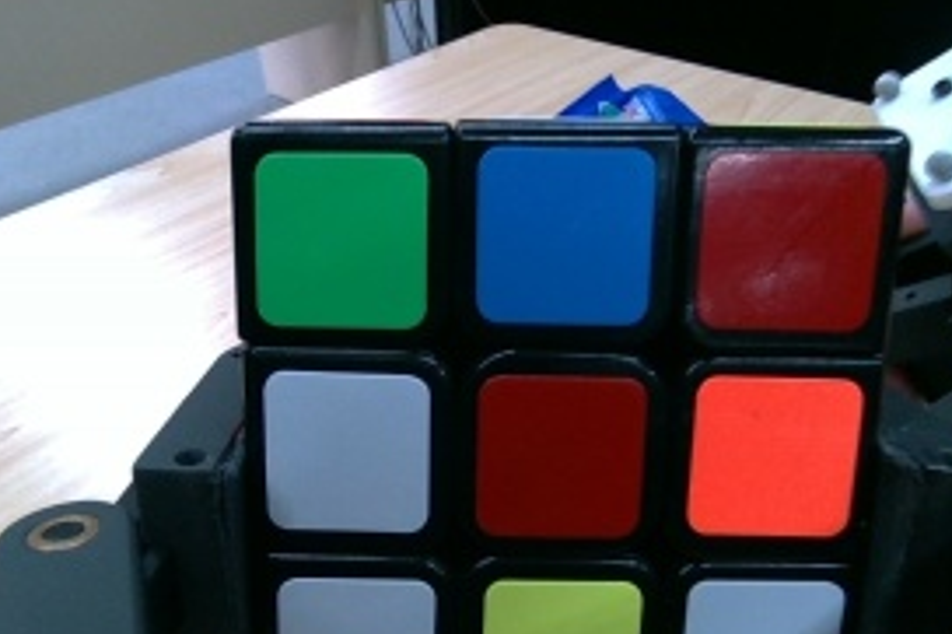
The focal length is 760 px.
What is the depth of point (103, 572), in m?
0.07
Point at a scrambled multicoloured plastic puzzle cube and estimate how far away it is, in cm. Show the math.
Position in the image: (565, 302)
Edges: (247, 421), (874, 427)
Size in pixels = sqrt((874 - 247)^2 + (427 - 421)^2) = 627 px
Actual size ≈ 6.3 cm
Depth = focal length * actual size / size in pixels = 760 * 6.3 / 627 = 7.6 cm
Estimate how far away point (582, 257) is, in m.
0.07
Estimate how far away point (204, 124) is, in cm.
214.3
